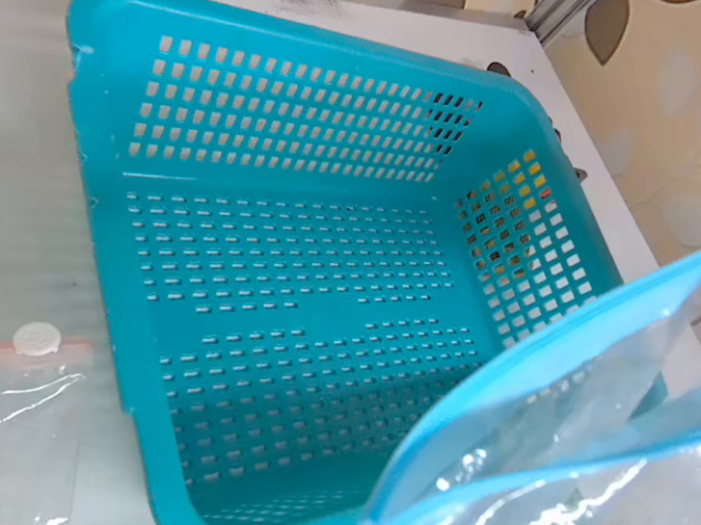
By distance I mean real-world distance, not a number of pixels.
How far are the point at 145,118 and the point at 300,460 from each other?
204 millimetres

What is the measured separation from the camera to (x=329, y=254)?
1.495ft

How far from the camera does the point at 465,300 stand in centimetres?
51.3

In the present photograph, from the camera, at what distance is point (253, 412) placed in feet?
1.20

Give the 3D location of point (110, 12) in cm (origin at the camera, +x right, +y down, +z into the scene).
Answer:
(-11.3, -11.0, 30.8)

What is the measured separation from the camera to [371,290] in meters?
0.46

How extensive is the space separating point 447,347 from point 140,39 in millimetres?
287

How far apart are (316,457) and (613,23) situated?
68.0 cm

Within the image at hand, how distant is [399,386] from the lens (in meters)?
0.44

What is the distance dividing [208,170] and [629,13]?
62.0 cm

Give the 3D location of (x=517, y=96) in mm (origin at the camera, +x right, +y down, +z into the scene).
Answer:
(125, -116, 495)

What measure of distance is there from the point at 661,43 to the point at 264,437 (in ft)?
2.22

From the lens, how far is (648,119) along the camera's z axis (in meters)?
0.80

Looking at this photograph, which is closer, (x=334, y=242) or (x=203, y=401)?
(x=203, y=401)

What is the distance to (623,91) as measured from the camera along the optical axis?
2.679 feet

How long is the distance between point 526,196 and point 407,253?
0.10 meters

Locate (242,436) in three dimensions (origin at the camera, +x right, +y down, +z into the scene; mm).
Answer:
(-61, 92, 356)

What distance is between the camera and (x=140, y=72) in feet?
1.12

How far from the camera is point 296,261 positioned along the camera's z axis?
0.44 meters
